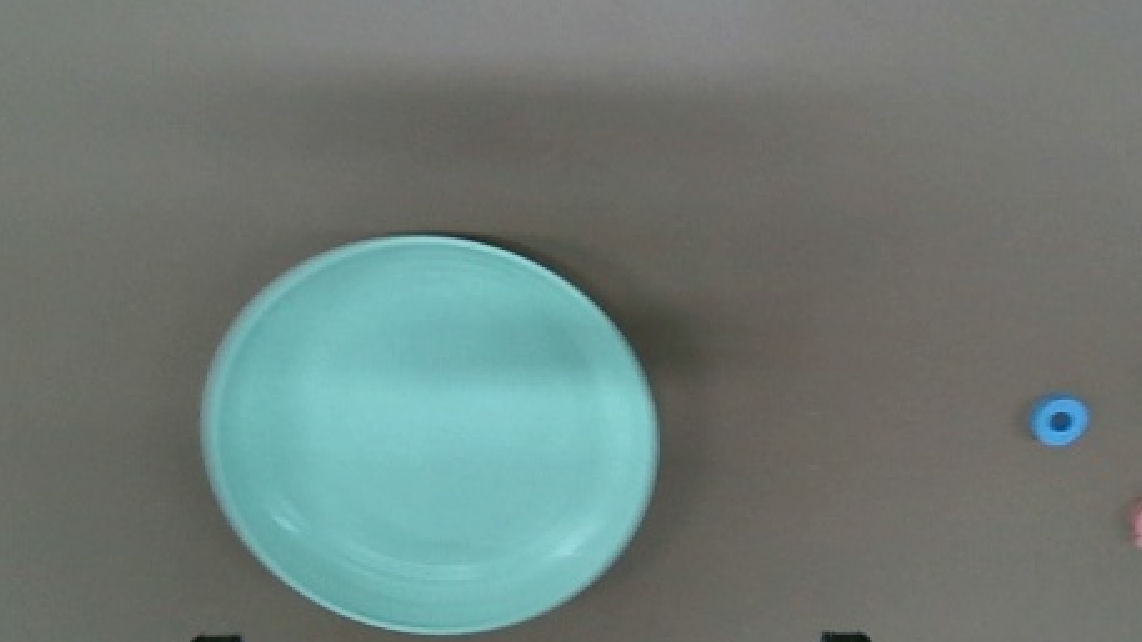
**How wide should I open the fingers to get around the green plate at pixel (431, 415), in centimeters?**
My estimate is 19.9 centimeters.

